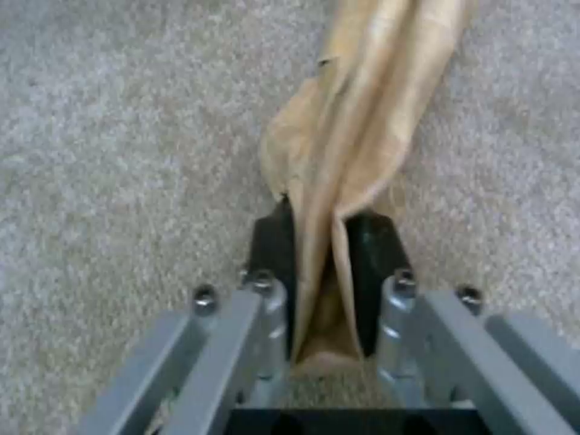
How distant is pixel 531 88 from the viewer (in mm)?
150

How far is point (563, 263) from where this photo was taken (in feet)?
0.402

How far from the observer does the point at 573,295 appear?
0.385 ft

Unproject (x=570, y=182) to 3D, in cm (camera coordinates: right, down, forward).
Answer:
(12.8, -1.2, 13.3)

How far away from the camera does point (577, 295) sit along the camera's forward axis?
4.61 inches

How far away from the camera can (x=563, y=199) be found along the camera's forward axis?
0.432ft

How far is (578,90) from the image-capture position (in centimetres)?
14.5

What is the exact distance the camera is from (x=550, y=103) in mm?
146

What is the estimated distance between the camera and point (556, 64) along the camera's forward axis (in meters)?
0.150

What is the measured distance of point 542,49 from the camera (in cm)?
15.4
